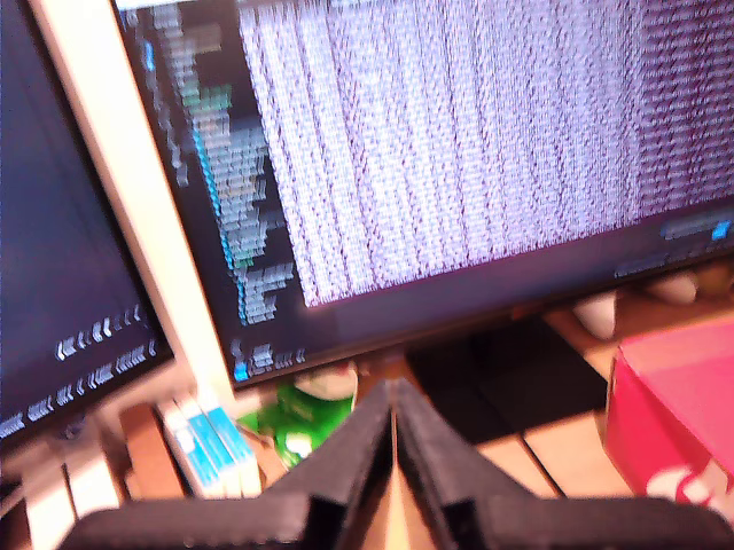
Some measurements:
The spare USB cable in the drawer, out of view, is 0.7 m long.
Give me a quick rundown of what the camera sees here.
A tilted, blurry view of a desk with two dark monitors, the larger one showing text beside a big pale striped or noisy area. Below the screens are a red box, a bright green item and some small white and blue boxes. Dark gripper fingers stick up at the bottom of the frame.
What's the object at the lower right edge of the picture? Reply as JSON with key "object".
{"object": "red box"}
What's the depth of the spot at 259,484 in this frame? (Unit: millimetres)
516 mm, roughly.
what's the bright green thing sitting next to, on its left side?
small white and blue boxes
What's the length of the vector from the spot at 195,352 to the spot at 131,225? (Unit: millimetres)
Approximately 151 mm.
Estimate the real-world distance between the spot at 284,199 and the red shoebox @ 676,424. (Unit: millimetres)
roughly 335 mm
What depth would a depth sensor at the camera report for the red shoebox @ 676,424? (Unit: millimetres)
Approximately 373 mm.
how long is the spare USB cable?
0.7 m
